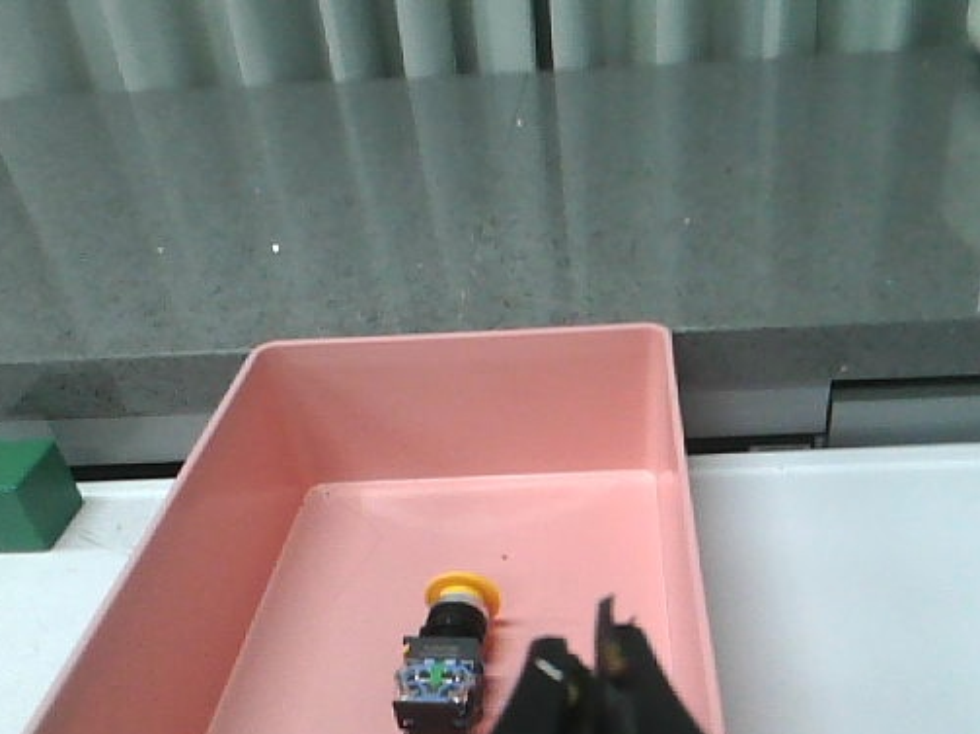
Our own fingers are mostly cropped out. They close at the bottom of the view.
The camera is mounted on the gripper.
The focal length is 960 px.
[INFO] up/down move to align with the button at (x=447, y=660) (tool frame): down 0.174 metres
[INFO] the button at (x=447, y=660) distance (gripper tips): 0.332 metres
